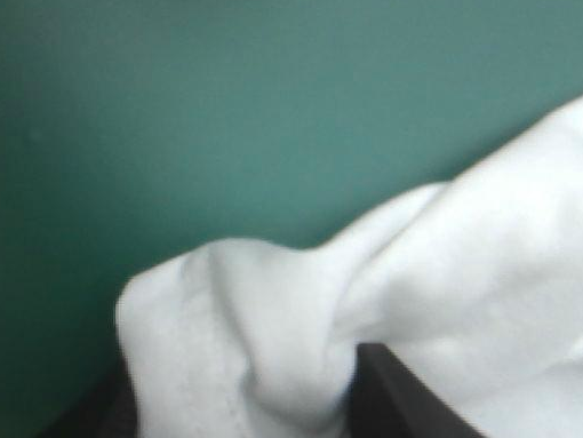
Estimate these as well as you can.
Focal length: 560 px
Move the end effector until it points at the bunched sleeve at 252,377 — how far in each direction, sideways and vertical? You'd go 0.3 centimetres to the left and 0.8 centimetres up.
